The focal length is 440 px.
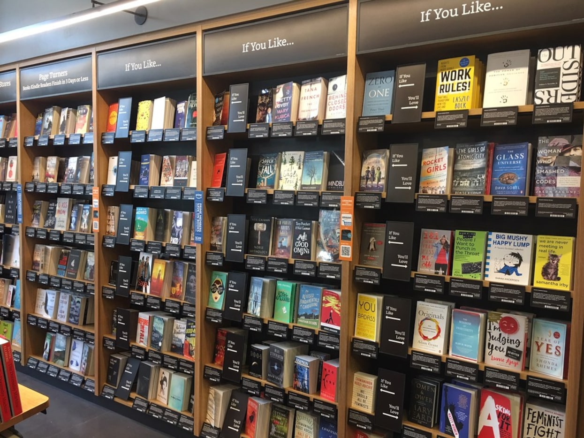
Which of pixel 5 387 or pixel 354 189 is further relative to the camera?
pixel 354 189

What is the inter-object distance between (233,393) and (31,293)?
2558 millimetres

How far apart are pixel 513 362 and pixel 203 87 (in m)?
2.56

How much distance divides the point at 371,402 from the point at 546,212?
1.43 m

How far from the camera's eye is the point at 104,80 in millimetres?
3639

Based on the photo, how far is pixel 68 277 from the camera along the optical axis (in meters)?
4.01

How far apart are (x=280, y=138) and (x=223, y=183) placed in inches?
20.6

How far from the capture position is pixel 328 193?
267 centimetres

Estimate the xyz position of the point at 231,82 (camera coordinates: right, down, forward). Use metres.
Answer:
(-0.44, -1.01, 3.23)

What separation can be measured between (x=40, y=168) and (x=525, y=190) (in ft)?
13.8

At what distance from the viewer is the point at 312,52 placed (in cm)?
264

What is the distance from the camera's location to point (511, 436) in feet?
7.31

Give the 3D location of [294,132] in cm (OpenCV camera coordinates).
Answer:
(1, -54, 278)

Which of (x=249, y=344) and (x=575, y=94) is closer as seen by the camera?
(x=575, y=94)

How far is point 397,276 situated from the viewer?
2.46 meters

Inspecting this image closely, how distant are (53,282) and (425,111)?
3.57 meters

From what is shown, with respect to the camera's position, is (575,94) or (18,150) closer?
(575,94)

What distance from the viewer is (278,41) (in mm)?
2752

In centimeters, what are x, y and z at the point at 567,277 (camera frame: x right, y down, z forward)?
(131, 28, 209)

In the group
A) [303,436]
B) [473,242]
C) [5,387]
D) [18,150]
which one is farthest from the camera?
[18,150]

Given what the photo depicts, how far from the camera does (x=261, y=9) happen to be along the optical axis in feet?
9.14

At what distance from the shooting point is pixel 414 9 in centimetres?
232

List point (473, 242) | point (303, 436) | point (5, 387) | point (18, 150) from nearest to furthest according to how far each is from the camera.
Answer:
point (5, 387)
point (473, 242)
point (303, 436)
point (18, 150)
